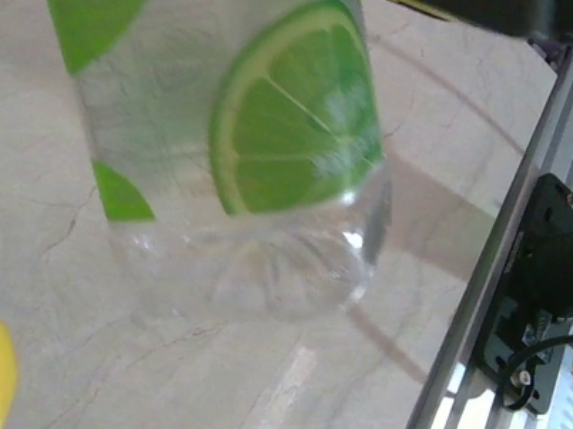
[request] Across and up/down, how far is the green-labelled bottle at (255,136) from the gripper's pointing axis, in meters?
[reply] 0.007 left, 0.027 up
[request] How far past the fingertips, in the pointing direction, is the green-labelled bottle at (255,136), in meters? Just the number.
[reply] 0.025
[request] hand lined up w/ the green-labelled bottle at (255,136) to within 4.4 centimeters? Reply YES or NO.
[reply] YES
